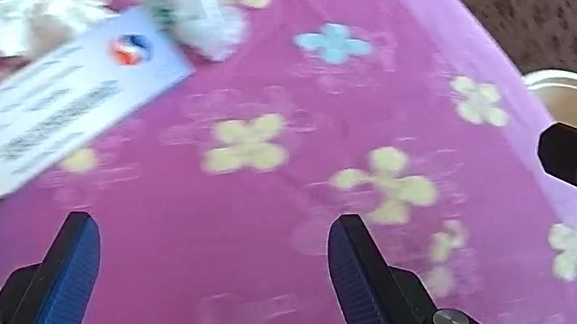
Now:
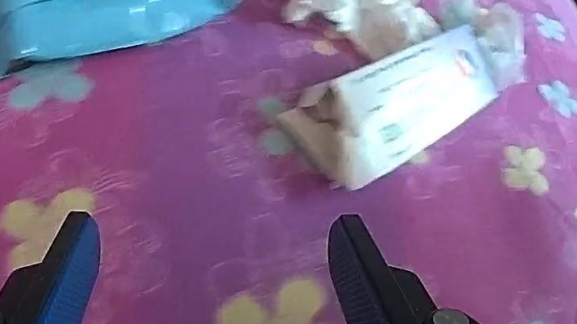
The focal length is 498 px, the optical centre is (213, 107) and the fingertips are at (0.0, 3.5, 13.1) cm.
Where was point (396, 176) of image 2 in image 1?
[37, 191]
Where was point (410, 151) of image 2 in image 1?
[43, 162]
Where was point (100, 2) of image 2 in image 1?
out of view
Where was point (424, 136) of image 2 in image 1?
[63, 142]
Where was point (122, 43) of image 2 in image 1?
out of view
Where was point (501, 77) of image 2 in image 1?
[207, 46]
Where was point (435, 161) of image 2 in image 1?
[104, 163]
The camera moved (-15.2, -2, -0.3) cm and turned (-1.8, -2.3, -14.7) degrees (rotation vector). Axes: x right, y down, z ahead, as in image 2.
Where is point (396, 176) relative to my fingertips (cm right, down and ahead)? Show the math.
Match in image 1: (37, 191)
Lens distortion: small
With the camera's turn undone = (37, 191) rotated by (1.8, 2.3, 14.7) degrees = (46, 130)
Shift in x = 46 - 396 = -350 px
Pixels from centre = 46 - 213 = -167 px
Depth = (focal length * move right - pixels from centre * move ahead) / shift = (498 * (-15.2) - (-167) * (-0.3)) / (-350) = (-7569.6 - 50.1) / (-350) = -7619.7 / (-350) = 21.8 cm
Right of the camera ~ 8.5 cm
Down from the camera ~ 3.2 cm
From the fingertips = (right, down, depth) - fingertips = (8.5, 3.2, 21.8) - (0.0, 3.5, 13.1) = (8.5, -0.3, 8.7) cm
Would the fingertips close on that exact spot? no
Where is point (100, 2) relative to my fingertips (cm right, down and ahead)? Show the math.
Match in image 1: out of view, so can't triangulate
Estimated depth ~ 21.4 cm
Right of the camera ~ -5.0 cm
Down from the camera ~ -4.6 cm
From the fingertips = (right, down, depth) - fingertips = (-5.0, -4.6, 21.4) - (0.0, 3.5, 13.1) = (-5.0, -8.1, 8.3) cm
Would the fingertips close on that exact spot? no
